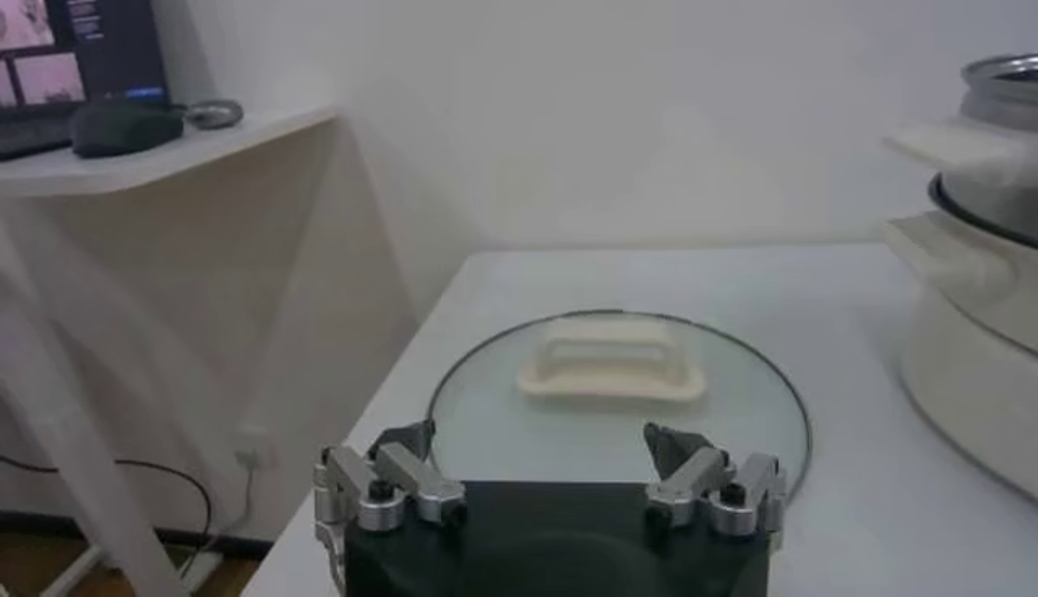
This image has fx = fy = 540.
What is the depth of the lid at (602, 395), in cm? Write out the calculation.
Real size ≈ 28.7 cm
Edges: (435, 395), (798, 395)
Size in pixels = 798 - 435 = 363 px
Depth = focal length * real size / size in pixels = 540 * 28.7 / 363 = 42.7 cm
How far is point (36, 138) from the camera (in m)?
0.580
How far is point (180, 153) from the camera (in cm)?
47.5
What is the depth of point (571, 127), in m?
0.649
